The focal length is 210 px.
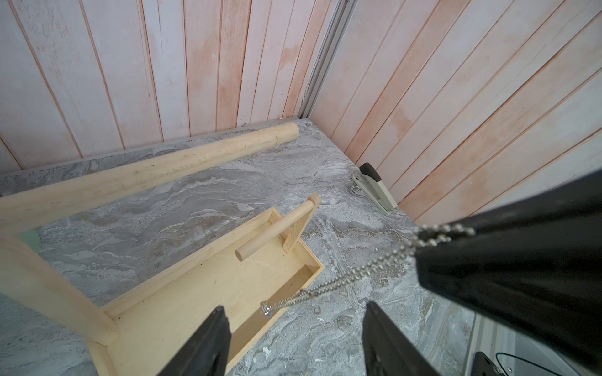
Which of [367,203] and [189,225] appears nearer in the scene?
[189,225]

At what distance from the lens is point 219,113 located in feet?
1.758

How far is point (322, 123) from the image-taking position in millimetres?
759

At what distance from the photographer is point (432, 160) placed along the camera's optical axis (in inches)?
22.61

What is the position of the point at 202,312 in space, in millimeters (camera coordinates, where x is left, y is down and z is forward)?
(136, 165, 308)

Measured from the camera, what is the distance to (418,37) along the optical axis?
509 mm

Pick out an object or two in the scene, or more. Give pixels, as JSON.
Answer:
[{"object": "necklace", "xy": [358, 274]}]

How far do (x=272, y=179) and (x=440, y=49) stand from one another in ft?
1.598

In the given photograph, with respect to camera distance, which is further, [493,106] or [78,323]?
[493,106]

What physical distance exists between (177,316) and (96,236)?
0.570ft

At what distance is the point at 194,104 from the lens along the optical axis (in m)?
0.478

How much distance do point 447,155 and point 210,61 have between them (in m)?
0.608

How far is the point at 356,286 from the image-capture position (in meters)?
0.423

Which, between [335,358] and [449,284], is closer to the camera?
[449,284]

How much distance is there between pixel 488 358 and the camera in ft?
1.365

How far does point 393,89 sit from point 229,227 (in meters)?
0.544

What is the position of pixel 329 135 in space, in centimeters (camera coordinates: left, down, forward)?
(-12.1, -19.1, 75.6)

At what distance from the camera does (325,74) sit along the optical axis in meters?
0.680
